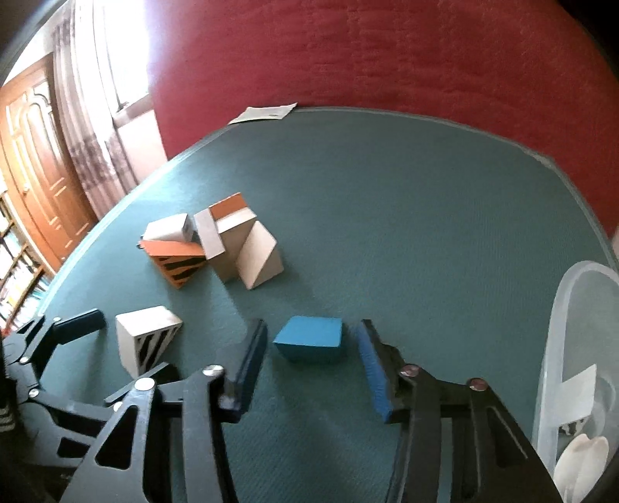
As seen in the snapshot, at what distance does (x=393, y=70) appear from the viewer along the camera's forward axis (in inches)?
13.73

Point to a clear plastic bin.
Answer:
(572, 348)

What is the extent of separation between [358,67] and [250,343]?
0.539 meters

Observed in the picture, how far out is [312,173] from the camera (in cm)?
25.0

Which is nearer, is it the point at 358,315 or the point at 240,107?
the point at 358,315

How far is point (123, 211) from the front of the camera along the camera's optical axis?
279 millimetres

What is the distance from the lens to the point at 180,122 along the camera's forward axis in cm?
61.9

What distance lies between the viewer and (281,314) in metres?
0.141

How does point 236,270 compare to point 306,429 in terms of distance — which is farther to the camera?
point 236,270

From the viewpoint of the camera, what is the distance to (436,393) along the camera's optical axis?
62 mm

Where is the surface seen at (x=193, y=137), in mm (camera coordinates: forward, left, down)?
(645, 387, -418)

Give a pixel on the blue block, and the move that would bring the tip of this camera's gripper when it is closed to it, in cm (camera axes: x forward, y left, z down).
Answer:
[311, 338], offset (-2.0, 0.0, -0.1)

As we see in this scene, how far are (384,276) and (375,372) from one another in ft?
0.260

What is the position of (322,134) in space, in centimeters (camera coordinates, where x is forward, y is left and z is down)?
(33.2, -1.8, -19.9)

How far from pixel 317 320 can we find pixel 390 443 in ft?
0.246

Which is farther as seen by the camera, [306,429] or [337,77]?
[337,77]

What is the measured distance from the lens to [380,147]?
28.2 centimetres

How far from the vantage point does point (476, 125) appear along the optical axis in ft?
1.156

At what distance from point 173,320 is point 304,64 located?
556 millimetres
